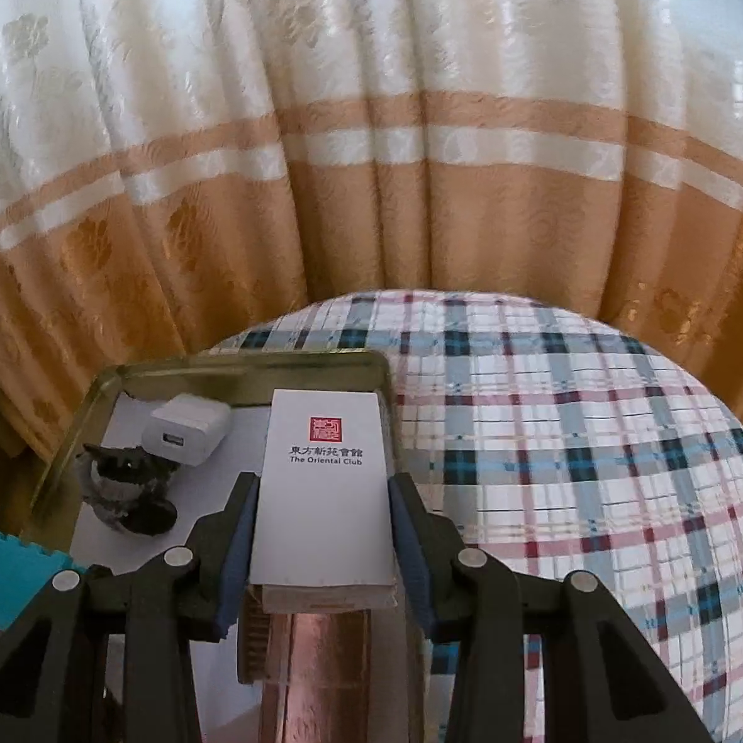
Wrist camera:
Is the width of the white box @ x=322, y=555 larger than 3.3 in? Write 1 for yes and 0 for no.
Answer:
0
Which way, left or right, should the plaid cloth @ x=567, y=445 be dragged across the image to reach the white box @ x=322, y=555?
Answer:
left
Which way does the white box @ x=322, y=555 need to move relative to the camera to reach the plaid cloth @ x=567, y=445, farther or closer?
Answer:
farther
